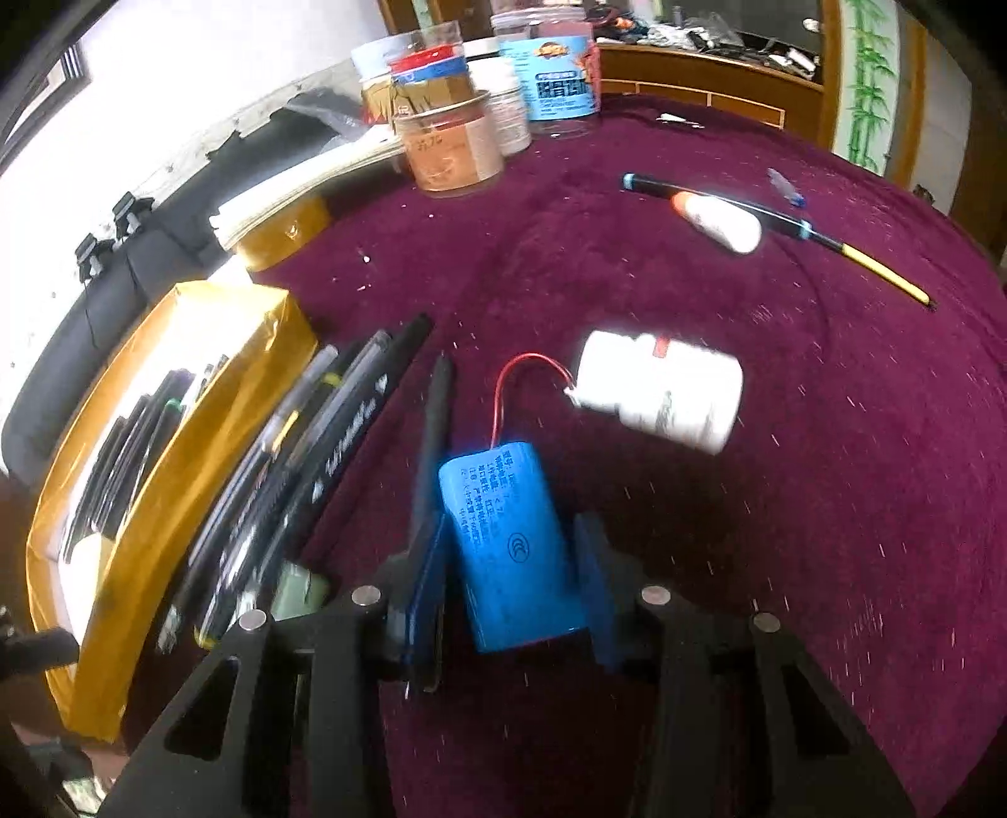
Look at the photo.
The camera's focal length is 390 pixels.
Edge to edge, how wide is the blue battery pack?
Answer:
3.1 cm.
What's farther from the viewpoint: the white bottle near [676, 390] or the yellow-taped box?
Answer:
The yellow-taped box.
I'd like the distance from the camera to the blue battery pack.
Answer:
10.4 cm.
